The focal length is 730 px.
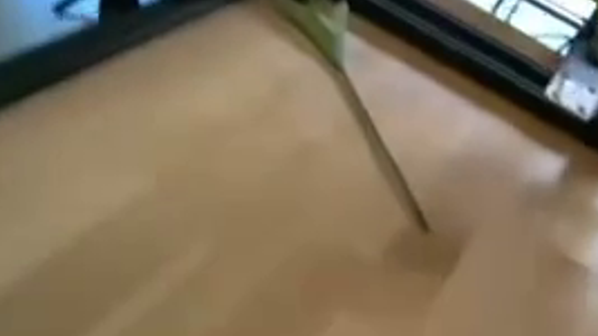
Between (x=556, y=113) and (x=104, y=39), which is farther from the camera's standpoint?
(x=556, y=113)

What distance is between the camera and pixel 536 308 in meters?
0.483

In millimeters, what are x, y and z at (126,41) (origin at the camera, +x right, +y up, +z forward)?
(-121, 90, 579)

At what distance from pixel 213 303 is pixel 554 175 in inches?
13.90

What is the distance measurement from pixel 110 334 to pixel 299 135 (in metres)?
0.229

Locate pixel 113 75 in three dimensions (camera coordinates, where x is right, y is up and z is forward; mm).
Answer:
(-125, 63, 554)

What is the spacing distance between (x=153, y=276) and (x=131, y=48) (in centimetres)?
22.3

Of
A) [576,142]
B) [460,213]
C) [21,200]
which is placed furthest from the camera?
[576,142]

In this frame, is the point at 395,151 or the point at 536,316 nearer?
the point at 536,316

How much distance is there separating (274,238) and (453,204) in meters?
0.155

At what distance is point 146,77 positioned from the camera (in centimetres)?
56.3

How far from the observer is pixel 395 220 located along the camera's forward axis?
514 millimetres

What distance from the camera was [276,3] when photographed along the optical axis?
705mm

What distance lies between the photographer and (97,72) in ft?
1.809

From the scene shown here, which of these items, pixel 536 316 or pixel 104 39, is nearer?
pixel 536 316

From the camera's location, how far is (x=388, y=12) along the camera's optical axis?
0.738 meters

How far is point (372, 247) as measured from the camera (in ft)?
1.598

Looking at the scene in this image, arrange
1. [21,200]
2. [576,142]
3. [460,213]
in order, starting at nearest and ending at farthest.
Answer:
[21,200]
[460,213]
[576,142]

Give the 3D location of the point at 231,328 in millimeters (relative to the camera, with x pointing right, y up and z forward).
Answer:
(-36, -88, 405)

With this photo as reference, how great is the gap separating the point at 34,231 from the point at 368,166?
23.6 centimetres

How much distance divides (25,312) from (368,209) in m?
0.230

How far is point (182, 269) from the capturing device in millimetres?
429

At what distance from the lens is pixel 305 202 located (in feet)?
1.652
